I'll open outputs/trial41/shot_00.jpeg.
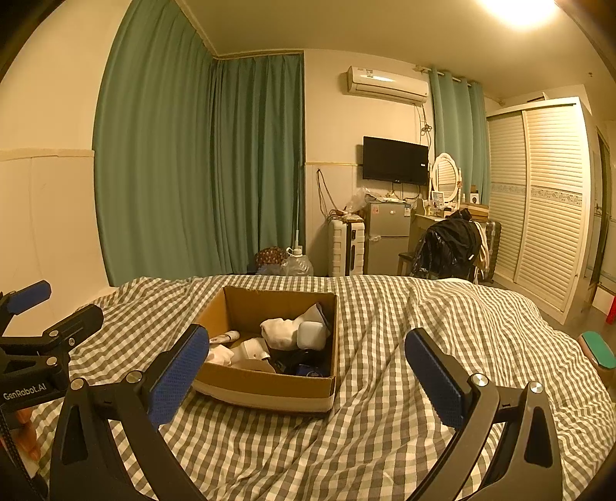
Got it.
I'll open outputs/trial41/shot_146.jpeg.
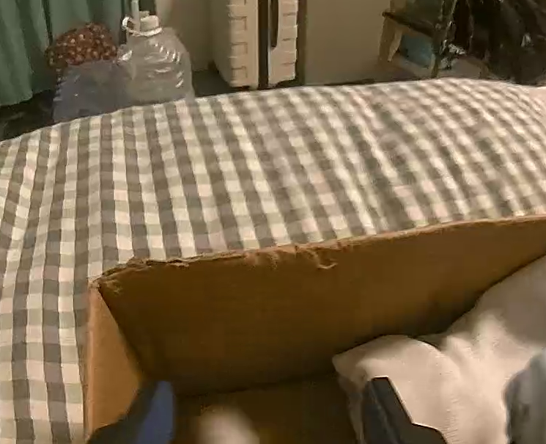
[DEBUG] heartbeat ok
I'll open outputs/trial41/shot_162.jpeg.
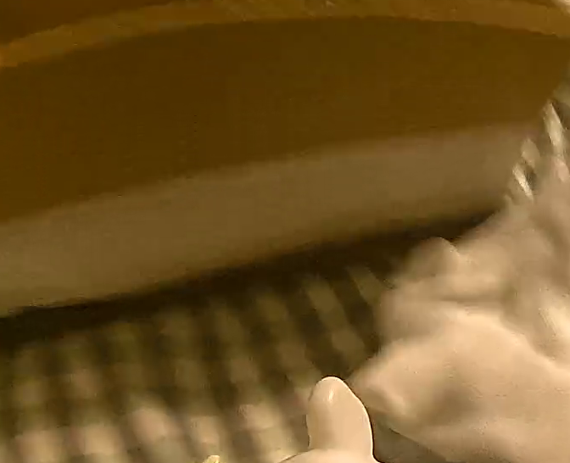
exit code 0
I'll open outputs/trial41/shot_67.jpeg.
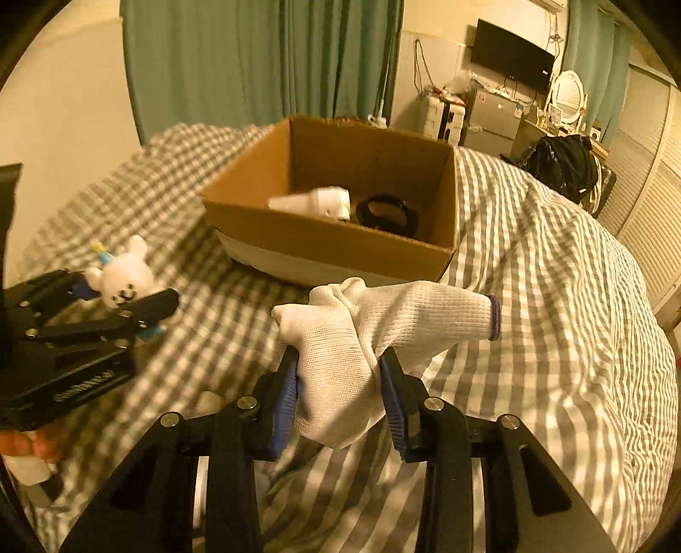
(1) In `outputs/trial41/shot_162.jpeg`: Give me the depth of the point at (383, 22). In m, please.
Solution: About 0.118 m.
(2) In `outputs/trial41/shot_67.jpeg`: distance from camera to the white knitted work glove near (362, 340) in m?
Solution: About 0.111 m.
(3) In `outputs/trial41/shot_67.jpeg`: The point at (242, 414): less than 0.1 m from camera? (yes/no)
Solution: Yes.
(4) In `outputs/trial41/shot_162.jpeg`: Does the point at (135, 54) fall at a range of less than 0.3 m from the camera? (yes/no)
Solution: Yes.
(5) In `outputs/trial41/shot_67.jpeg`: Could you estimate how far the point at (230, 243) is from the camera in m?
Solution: About 0.239 m.
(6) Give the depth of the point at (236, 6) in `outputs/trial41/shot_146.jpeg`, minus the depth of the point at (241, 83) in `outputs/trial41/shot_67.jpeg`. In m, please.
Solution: 0.417 m.
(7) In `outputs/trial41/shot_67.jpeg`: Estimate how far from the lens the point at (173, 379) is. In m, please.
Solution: About 0.183 m.
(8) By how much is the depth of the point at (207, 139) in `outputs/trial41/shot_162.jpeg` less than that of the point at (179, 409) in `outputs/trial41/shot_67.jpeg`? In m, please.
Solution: 0.048 m.
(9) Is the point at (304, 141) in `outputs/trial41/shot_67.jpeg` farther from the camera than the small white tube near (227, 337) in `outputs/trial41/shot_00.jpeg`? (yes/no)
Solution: No.
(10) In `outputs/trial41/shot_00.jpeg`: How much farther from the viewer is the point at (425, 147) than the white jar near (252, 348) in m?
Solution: About 1.721 m.
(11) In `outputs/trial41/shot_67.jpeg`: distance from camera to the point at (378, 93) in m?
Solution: About 1.745 m.
